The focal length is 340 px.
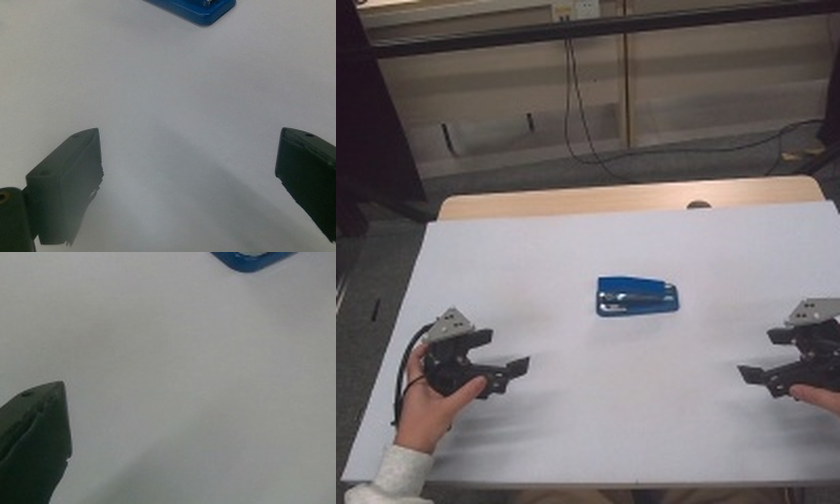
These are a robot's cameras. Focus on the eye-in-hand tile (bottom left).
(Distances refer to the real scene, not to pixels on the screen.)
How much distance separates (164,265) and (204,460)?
0.445ft

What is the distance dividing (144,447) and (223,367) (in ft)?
0.204

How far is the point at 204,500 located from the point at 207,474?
0.43 inches

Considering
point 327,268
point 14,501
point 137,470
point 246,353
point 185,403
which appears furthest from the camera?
point 327,268

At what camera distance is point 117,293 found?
204 mm

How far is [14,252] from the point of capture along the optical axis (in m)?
0.212

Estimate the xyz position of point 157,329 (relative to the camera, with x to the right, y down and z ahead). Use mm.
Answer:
(-6, -27, 191)

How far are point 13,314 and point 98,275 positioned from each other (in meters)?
0.056

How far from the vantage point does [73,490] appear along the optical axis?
135mm

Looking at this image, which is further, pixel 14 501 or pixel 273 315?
pixel 273 315

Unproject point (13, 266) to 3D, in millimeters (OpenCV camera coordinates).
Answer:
(-91, -66, 205)

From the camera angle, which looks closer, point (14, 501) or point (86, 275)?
point (14, 501)

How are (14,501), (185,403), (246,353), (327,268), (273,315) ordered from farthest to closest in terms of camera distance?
1. (327,268)
2. (273,315)
3. (246,353)
4. (185,403)
5. (14,501)

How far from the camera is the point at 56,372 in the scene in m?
0.166

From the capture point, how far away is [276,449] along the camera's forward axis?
0.156 meters

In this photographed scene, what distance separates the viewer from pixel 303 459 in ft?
0.509

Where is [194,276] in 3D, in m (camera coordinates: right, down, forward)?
(0.018, -0.067, 0.223)

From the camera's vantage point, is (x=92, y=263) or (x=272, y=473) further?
(x=92, y=263)

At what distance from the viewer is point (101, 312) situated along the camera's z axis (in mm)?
193

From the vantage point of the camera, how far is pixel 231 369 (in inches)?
7.12

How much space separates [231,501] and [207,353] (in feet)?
0.259

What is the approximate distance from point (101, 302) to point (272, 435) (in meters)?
0.118

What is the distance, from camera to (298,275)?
0.794 ft
